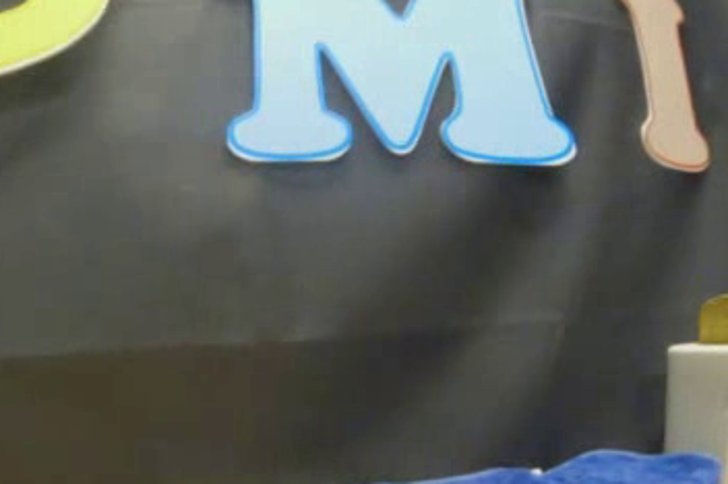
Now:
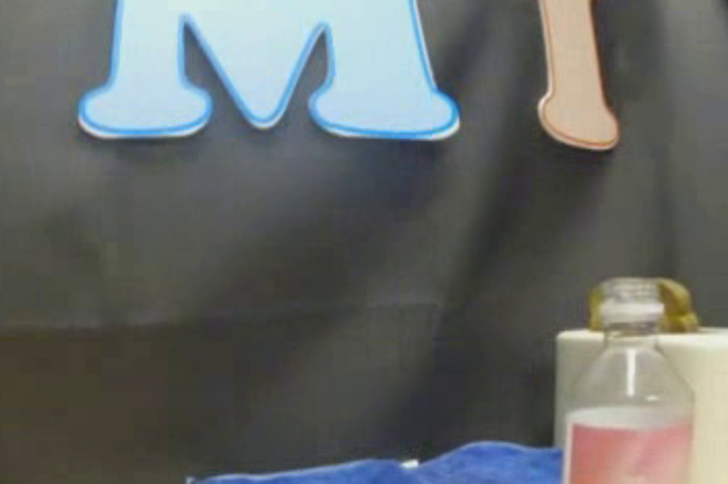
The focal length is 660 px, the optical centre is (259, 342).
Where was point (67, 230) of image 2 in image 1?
[218, 249]
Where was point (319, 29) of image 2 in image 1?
[445, 59]
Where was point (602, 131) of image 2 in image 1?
[696, 153]
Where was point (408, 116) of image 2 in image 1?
[531, 143]
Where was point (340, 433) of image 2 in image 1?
[471, 444]
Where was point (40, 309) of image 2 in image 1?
[193, 325]
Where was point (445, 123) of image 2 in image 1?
[564, 149]
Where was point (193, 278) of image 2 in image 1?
[340, 296]
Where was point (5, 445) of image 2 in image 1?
[155, 458]
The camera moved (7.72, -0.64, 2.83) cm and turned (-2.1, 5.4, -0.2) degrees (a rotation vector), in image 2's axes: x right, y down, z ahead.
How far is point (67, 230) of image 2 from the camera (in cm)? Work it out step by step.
Match in image 1: (218, 249)
Lens distortion: too large to triangulate
Estimated depth: about 55.7 cm
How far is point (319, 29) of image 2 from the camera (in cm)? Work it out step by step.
Match in image 1: (445, 59)
Lens distortion: too large to triangulate
Estimated depth: about 60.0 cm
